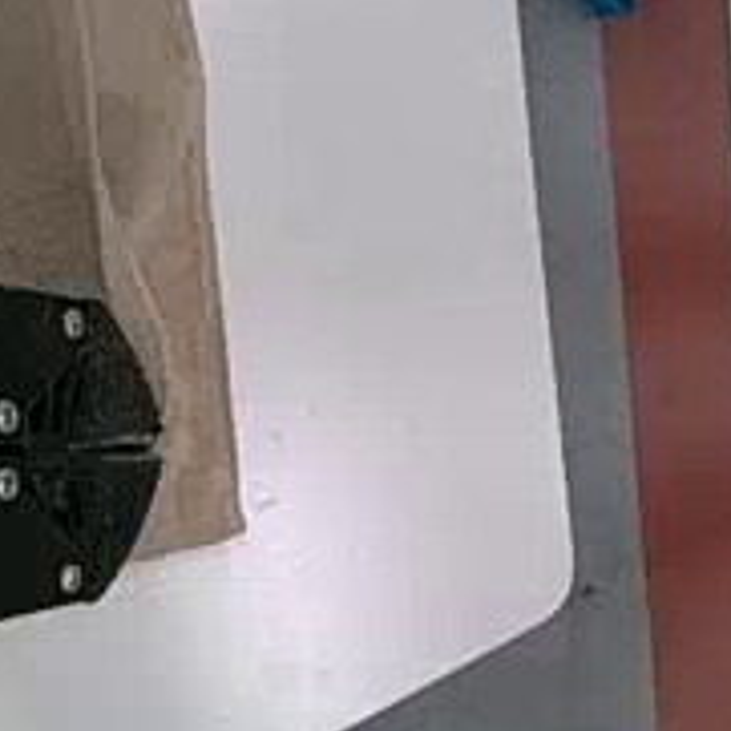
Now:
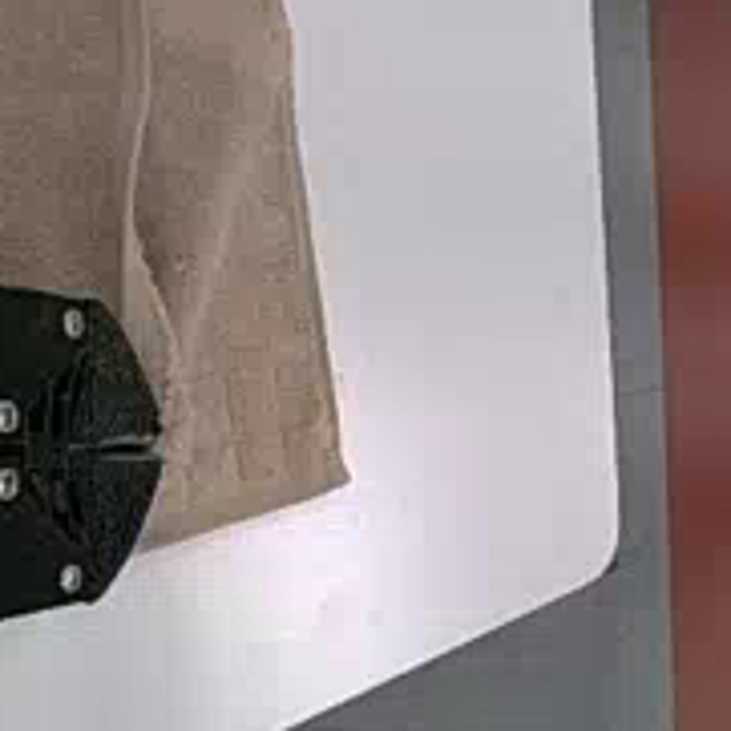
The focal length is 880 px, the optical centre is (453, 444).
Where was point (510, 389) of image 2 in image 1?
[454, 433]
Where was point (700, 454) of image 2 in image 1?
[672, 476]
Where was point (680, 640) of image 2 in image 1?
[660, 662]
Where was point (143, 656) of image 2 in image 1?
[80, 723]
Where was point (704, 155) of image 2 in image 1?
[662, 182]
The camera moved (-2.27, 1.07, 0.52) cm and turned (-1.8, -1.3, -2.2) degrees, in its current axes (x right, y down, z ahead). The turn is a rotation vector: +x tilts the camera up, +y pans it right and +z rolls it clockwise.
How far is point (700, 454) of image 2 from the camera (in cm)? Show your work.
Match in image 1: (672, 476)
Lens distortion: small
Without the rotation = (672, 476) rotated by (1.8, 1.3, 2.2) degrees = (692, 457)
Shift in x = 692 - 700 = -8 px, too small to triangulate
Estimated depth ~ 248.1 cm
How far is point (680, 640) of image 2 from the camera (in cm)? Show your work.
Match in image 1: (660, 662)
Lens distortion: small
Without the rotation = (660, 662) rotated by (1.8, 1.3, 2.2) degrees = (672, 642)
Shift in x = 672 - 680 = -8 px, too small to triangulate
Estimated depth ~ 243.8 cm
